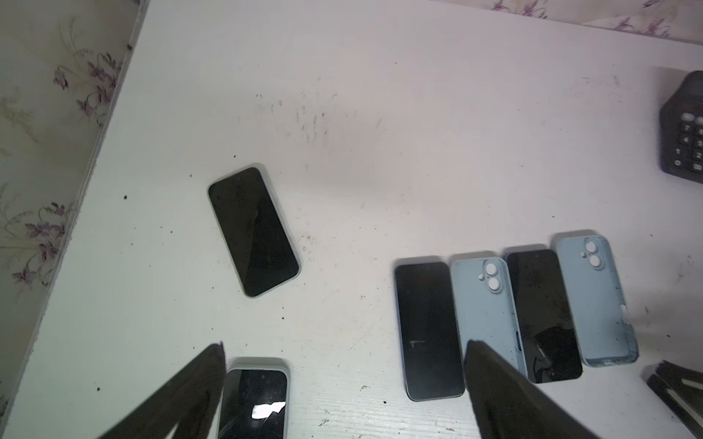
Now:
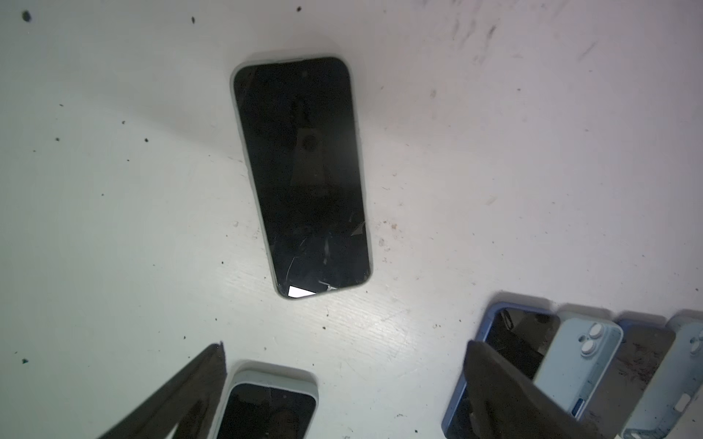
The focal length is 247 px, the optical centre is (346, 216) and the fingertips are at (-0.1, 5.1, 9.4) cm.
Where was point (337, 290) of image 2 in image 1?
[283, 286]
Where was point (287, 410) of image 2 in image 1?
[269, 394]
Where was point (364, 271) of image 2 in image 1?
[295, 266]
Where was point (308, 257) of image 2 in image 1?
[259, 266]
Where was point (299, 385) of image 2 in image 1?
[273, 366]
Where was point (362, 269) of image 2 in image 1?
[293, 265]
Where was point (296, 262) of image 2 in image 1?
[253, 272]
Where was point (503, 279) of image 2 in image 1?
[396, 250]
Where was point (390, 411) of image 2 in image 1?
[354, 384]
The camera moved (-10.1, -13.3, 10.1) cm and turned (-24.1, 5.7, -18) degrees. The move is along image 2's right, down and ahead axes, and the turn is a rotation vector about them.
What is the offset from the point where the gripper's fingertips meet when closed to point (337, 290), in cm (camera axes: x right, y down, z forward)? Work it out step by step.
Match in image 1: (283, 286)
Lens distortion: small
With the camera's turn undone = (283, 286) rotated by (24.1, -5.7, 18) degrees = (254, 155)
Shift in y = 155 - 290 = -135 px
Pixels from centre = 155 - 216 = -61 px
Depth = (focal length * move down - pixels from centre * move ahead) / shift = (247 * (-13.3) - (-61) * 10.1) / (-135) = (-3285.1 - (-616.1)) / (-135) = -2669 / (-135) = 19.8 cm
Right of the camera ~ -0.7 cm
Down from the camera ~ 5.6 cm
Offset = (right, down, depth) - fingertips = (-0.7, 5.6, 19.8) - (-0.1, 5.1, 9.4) = (-0.6, 0.5, 10.4) cm
Between the fingers? no
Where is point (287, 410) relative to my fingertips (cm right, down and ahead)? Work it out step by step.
Match in image 1: (269, 394)
Lens distortion: small
With the camera's turn undone = (269, 394) rotated by (24.1, -5.7, 18) degrees = (225, 242)
Shift in y = 242 - 410 = -168 px
Pixels from centre = 242 - 216 = 26 px
Depth = (focal length * move down - pixels from centre * move ahead) / shift = (247 * (-13.3) - 26 * 10.1) / (-168) = (-3285.1 - 262.6) / (-168) = -3547.7 / (-168) = 21.1 cm
Right of the camera ~ -5.1 cm
Down from the camera ~ 15.5 cm
Offset = (right, down, depth) - fingertips = (-5.1, 15.5, 21.1) - (-0.1, 5.1, 9.4) = (-5.0, 10.4, 11.7) cm
Between the fingers? no
